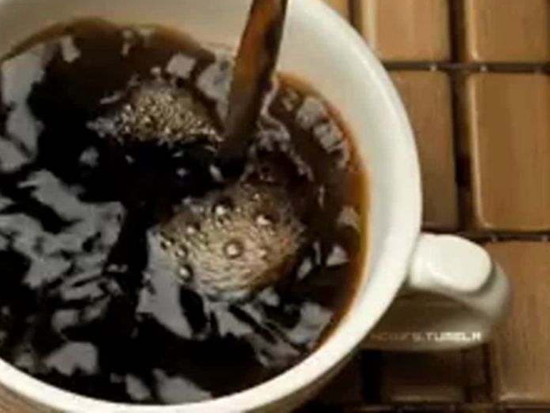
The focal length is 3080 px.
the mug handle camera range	21.0 inches
